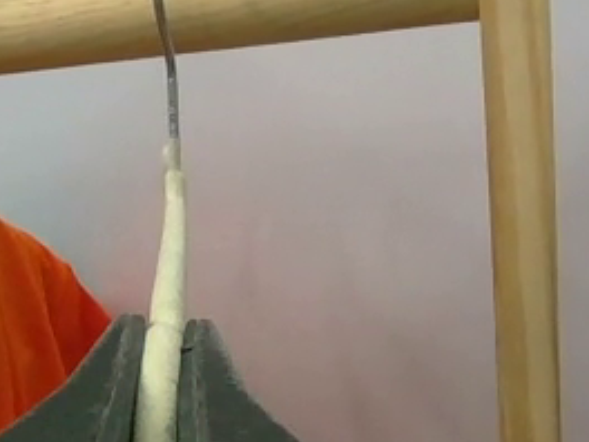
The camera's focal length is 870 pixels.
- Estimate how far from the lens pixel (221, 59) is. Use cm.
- 49.0 cm
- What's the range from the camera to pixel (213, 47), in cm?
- 26.5 cm
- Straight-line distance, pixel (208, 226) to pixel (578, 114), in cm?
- 22.4 cm
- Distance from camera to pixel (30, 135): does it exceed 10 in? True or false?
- true
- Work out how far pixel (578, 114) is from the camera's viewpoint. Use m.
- 0.408 m
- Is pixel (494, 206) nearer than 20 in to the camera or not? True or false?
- true
